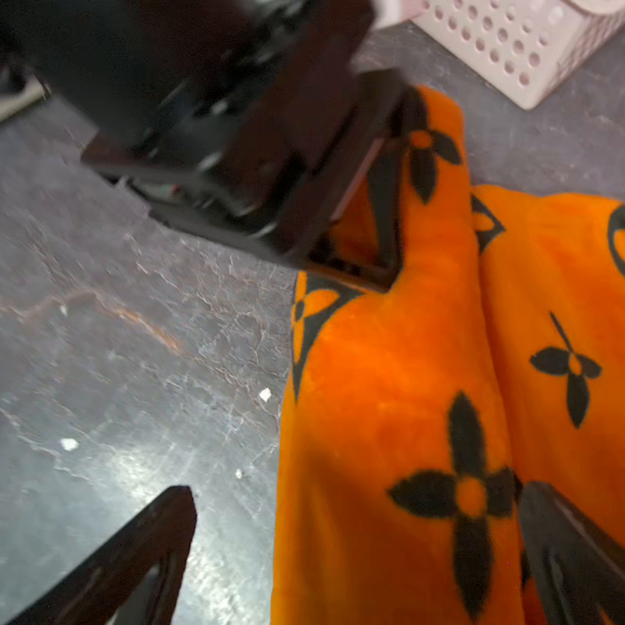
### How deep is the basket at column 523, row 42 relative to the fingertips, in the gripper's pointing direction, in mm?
240 millimeters more.

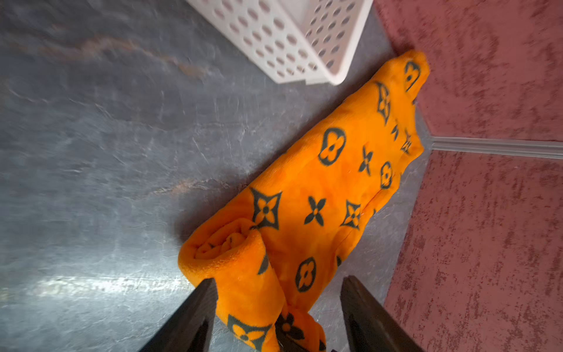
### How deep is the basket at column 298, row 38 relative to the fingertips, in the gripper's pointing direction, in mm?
116 millimeters more.

